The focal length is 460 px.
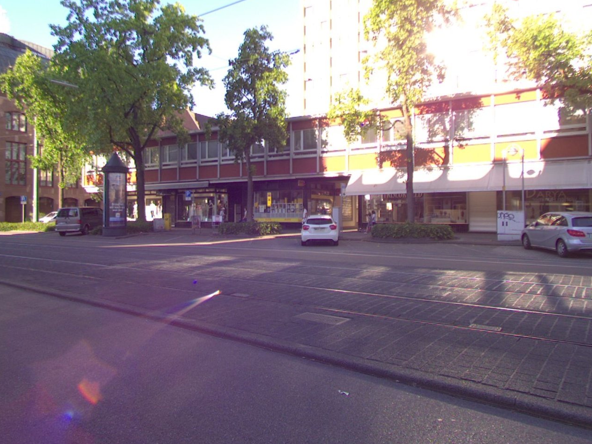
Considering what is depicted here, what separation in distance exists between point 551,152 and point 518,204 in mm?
4300

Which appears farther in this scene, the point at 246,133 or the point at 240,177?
the point at 240,177

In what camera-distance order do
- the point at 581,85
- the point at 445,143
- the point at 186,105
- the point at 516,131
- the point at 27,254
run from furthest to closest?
1. the point at 186,105
2. the point at 445,143
3. the point at 516,131
4. the point at 581,85
5. the point at 27,254

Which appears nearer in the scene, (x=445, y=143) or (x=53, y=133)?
(x=445, y=143)

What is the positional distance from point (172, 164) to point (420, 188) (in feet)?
71.4

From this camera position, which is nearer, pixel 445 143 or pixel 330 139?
pixel 445 143

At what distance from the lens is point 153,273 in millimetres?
10813

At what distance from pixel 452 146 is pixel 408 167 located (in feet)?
14.5

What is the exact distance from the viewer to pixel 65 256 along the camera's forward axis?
50.6 ft

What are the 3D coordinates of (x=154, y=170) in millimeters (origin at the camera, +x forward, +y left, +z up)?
(40607, 12553, 4487)

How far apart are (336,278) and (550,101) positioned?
20857mm

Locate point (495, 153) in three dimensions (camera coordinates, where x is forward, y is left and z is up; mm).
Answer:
(26204, -11066, 3699)

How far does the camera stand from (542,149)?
25.0 m

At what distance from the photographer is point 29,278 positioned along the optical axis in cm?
961

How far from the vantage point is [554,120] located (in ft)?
81.0

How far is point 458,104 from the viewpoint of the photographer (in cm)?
2724

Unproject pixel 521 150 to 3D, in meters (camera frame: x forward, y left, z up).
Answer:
(22.92, -10.92, 3.39)

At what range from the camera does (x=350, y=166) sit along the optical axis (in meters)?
31.1

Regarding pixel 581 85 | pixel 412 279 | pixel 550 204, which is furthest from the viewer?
pixel 550 204

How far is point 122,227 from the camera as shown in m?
29.7

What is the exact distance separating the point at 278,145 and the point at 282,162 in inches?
149

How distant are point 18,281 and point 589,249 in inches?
664

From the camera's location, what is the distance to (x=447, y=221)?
30.1 metres
